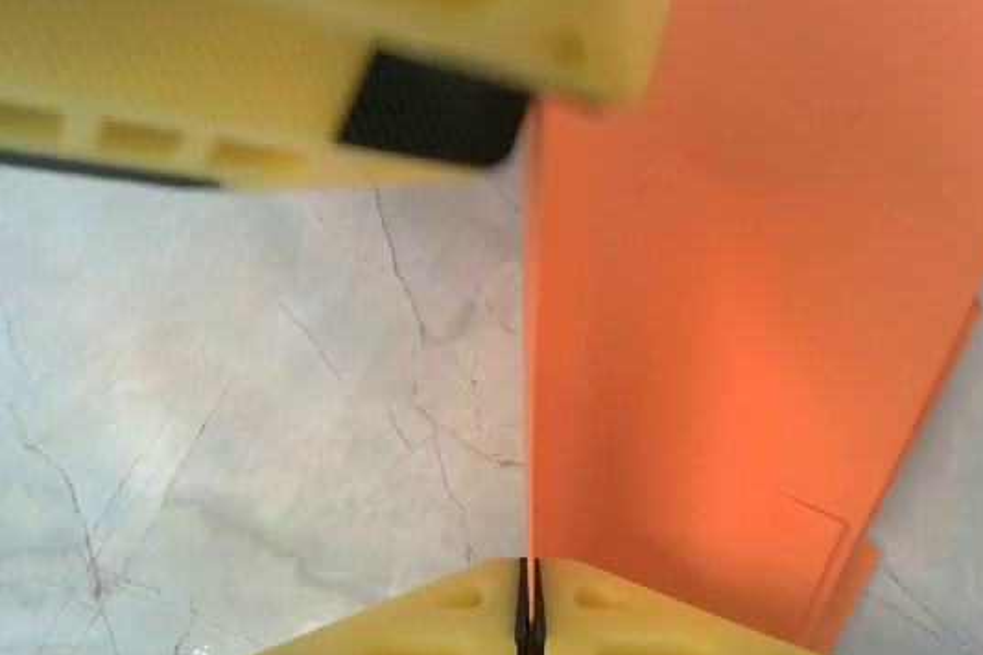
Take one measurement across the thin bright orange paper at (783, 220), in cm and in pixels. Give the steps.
Physical size ≈ 7.9 cm
Opposite edges: (542, 116), (972, 302)
Size in the image = √((972 − 542)² + (302 − 116)²) = 469 px
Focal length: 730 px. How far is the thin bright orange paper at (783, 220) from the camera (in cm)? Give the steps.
Distance from the camera = focal length × physical size / size in the image = 730 × 7.9 / 469 = 12.3 cm
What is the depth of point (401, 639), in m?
0.070
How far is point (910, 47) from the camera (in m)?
0.123
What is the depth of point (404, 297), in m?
0.130
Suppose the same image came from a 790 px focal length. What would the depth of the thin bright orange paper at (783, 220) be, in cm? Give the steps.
Distance from the camera = focal length × physical size / size in the image = 790 × 7.9 / 469 = 13.3 cm
